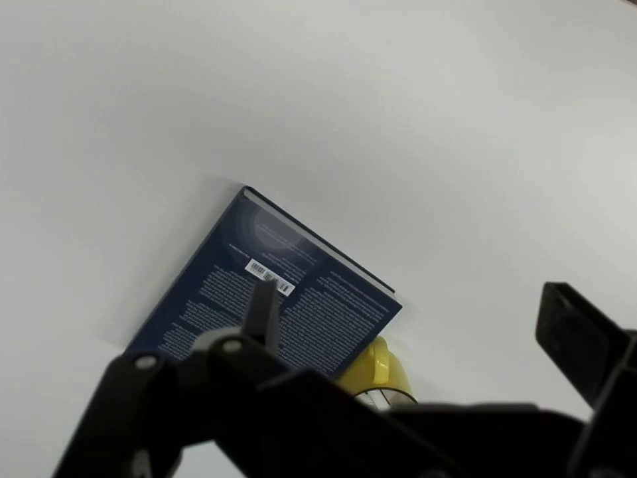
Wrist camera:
Q: How far does the book at (324, 318) lie from the point of view of this shot? Tell me briefly.
A: Roughly 521mm from the viewpoint.
Q: Seen from the camera, which is farther off, point (487, 368) or point (606, 92)? Answer in a sentence.
A: It would be point (487, 368).
Q: Relative to the camera, is point (297, 241) nearer than point (7, 350)?
A: Yes
Q: How far does point (592, 184) lie from the point of view of this shot? Tell me briefly.
A: 520mm, roughly.
Q: What's the camera's distance to point (421, 147)? Tell me briefly.
A: Depth: 500mm.
Q: What distance separates the book at (324, 318) from point (592, 184)? Tell me briefly.
A: About 321mm.
Q: Can you tell how far point (39, 252) is from the camera? Tell me briefly.
A: Roughly 528mm.
